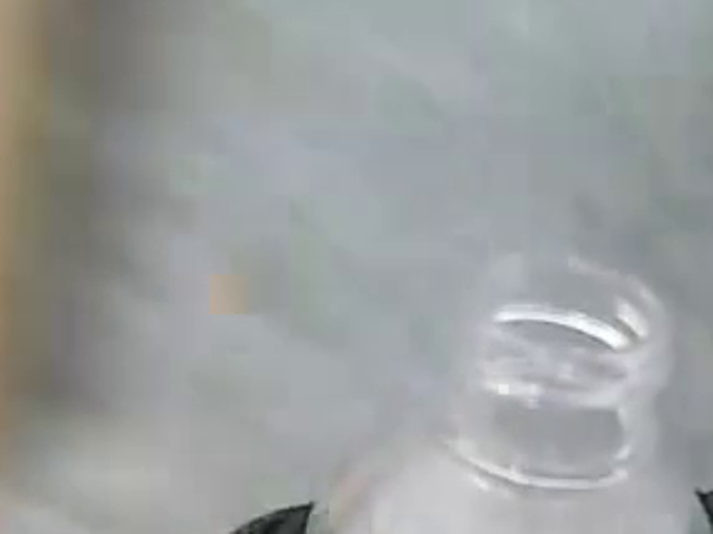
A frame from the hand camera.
The photo places the point at (28, 345) at a depth of 25.0cm.
From the lens, the point at (302, 170) is about 24.8cm away.
The estimated depth of the point at (420, 61) from the camera is 24.7cm.
